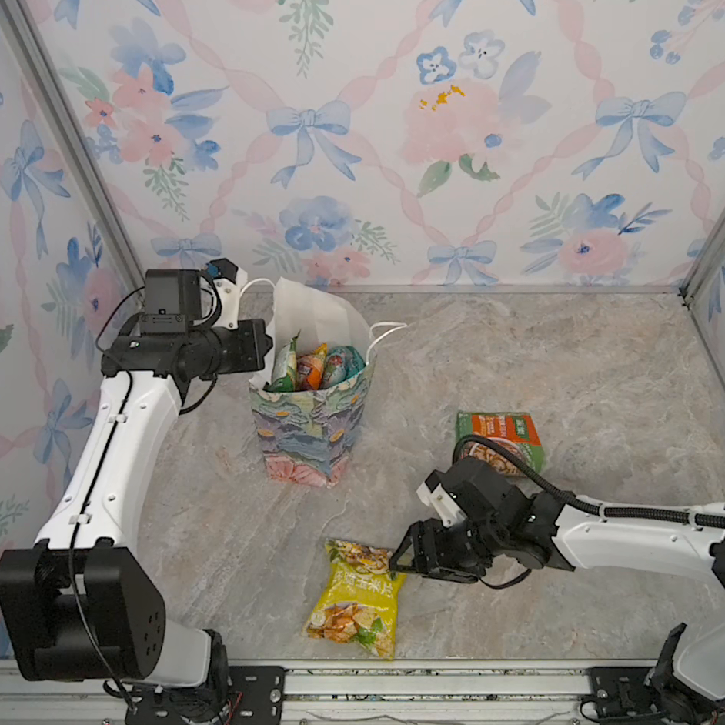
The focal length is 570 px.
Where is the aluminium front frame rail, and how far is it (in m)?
(344, 720), 0.742 m
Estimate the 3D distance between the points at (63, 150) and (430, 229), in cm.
66.8
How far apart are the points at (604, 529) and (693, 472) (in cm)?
48.9
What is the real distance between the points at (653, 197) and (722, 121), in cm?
16.5
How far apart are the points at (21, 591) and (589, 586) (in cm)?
73.6
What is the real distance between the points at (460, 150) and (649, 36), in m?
0.332
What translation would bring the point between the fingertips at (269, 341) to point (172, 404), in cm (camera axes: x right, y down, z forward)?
-4.0, 6.5, -27.5
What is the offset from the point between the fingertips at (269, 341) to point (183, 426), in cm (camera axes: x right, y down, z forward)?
-19.1, 14.9, 19.2
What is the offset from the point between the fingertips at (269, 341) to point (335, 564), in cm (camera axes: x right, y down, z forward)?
9.5, 31.8, -1.2
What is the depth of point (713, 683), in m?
0.611
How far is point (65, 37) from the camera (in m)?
0.867
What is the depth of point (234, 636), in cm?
80.8
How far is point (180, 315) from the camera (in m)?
0.620
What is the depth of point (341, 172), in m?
1.054
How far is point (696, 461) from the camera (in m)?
0.977
